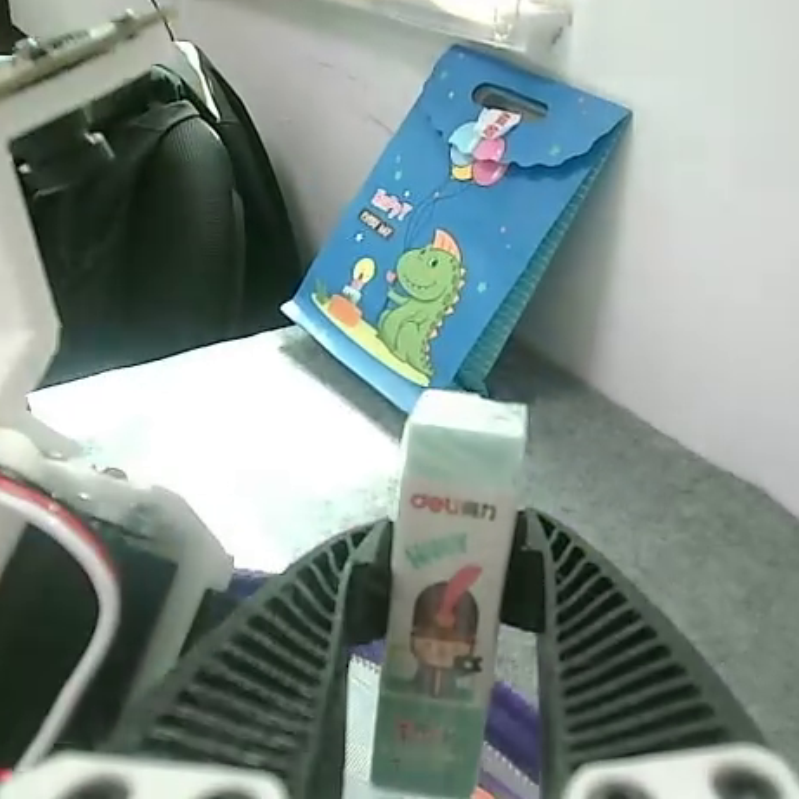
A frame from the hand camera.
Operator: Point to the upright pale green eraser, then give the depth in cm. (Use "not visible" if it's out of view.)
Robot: <444, 610>, 12.1 cm
